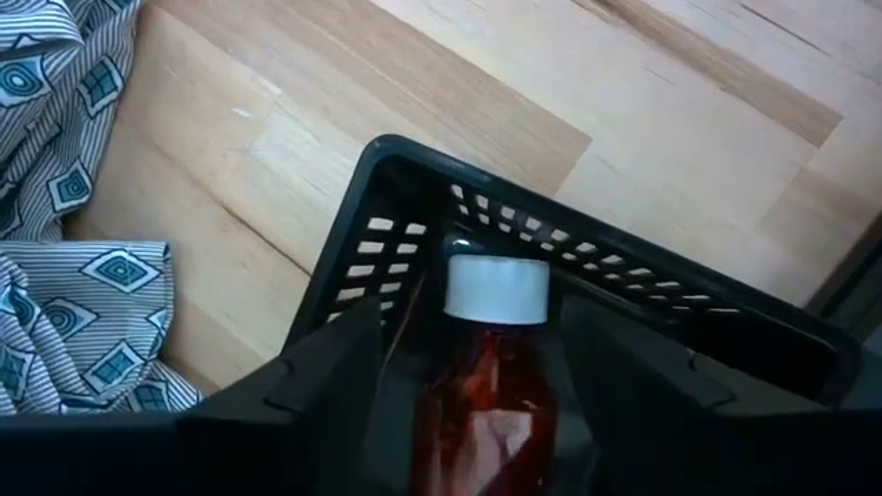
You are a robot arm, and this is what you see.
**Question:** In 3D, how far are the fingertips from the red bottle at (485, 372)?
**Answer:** 1.8 cm

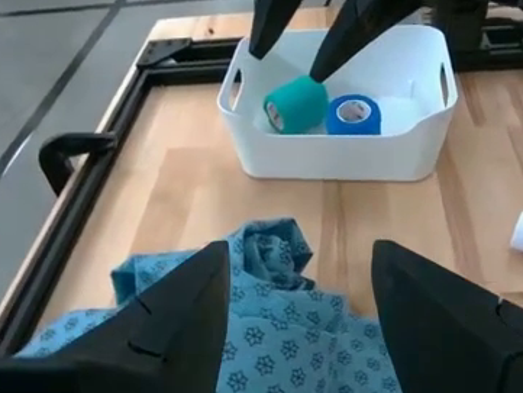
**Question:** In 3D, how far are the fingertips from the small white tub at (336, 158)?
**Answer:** 29.9 cm

